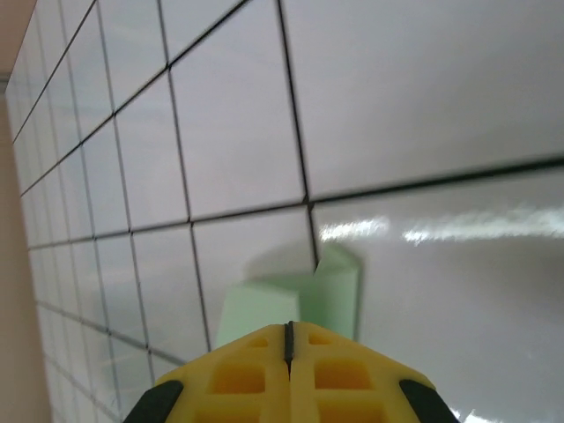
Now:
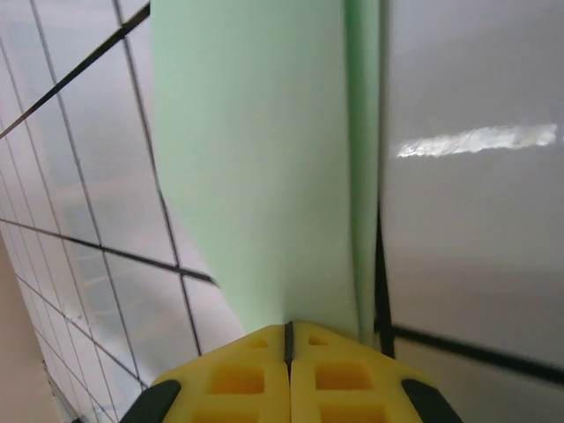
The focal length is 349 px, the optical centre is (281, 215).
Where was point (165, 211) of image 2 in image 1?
[207, 335]
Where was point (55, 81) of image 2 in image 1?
[130, 227]
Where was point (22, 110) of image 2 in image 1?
[93, 233]
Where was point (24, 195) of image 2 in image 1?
[76, 291]
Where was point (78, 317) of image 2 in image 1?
[112, 401]
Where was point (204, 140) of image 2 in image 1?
[239, 301]
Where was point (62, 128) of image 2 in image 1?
[129, 257]
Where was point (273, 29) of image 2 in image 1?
[281, 261]
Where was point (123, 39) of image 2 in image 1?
[190, 226]
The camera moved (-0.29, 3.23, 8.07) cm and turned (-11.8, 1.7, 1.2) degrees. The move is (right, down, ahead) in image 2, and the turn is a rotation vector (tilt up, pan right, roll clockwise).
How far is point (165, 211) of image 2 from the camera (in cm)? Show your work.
Same point in image 1: (207, 335)
Lens distortion: small
With the camera's turn undone = (207, 335) rotated by (11.8, -1.7, -1.2) degrees = (202, 261)
Parallax in y = 261 - 211 = 50 px
Pixels from centre = 261 - 215 = 46 px
Depth = (focal length * move down - pixels from centre * move ahead) / parallax = (349 * 3.23 - 46 * 8.07) / 50 = (1127.27 - 371.22) / 50 = 756.05 / 50 = 15.1 cm
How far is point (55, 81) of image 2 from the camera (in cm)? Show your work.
Same point in image 1: (130, 227)
Lens distortion: small
With the camera's turn undone = (130, 227) rotated by (11.8, -1.7, -1.2) degrees = (115, 158)
Parallax in y = 158 - 81 = 77 px
Pixels from centre = 158 - 215 = -57 px
Depth = (focal length * move down - pixels from centre * move ahead) / parallax = (349 * 3.23 - (-57) * 8.07) / 77 = (1127.27 - (-459.99)) / 77 = 1587.26 / 77 = 20.6 cm
